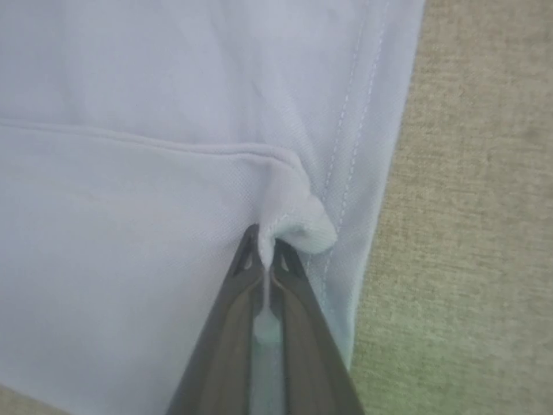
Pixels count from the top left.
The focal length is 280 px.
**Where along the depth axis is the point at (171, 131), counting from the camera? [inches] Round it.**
4 inches.

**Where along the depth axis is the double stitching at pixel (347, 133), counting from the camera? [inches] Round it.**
4 inches.

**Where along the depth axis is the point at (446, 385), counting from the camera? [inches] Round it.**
4 inches.

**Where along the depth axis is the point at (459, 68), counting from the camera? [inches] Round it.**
4 inches.

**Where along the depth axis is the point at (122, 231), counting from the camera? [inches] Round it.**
4 inches.

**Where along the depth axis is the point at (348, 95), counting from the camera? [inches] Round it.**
4 inches.

